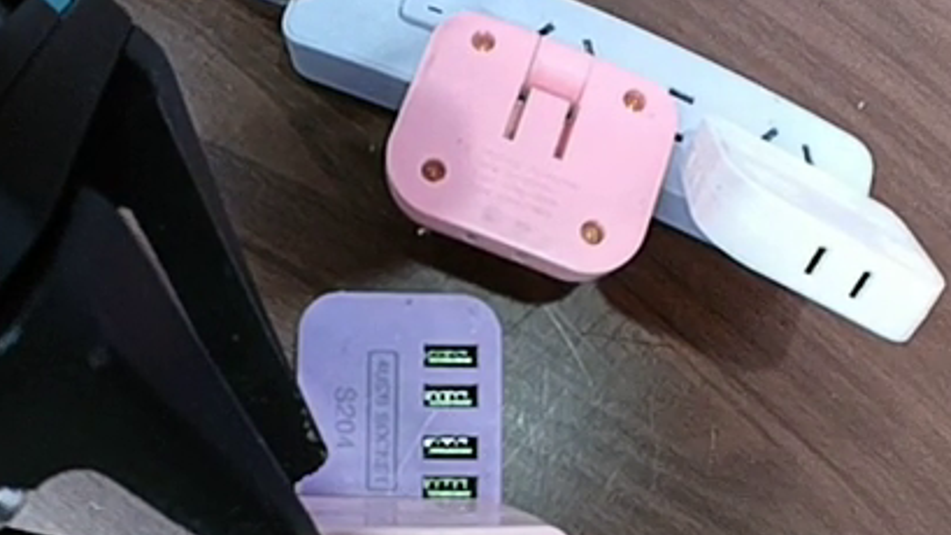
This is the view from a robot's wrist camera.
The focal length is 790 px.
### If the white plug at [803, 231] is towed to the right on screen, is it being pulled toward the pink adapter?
no

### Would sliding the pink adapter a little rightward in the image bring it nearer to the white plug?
yes

